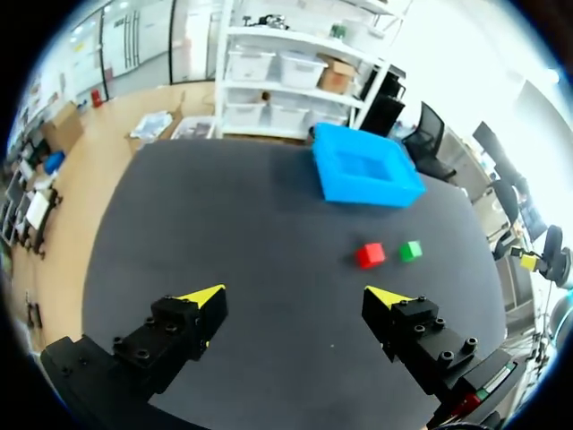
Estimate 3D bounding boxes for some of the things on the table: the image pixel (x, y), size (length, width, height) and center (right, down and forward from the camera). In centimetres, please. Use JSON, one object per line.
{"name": "red cube", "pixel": [371, 255], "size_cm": [3.5, 3.4, 2.7], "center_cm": [13.4, 6.6, 27.5]}

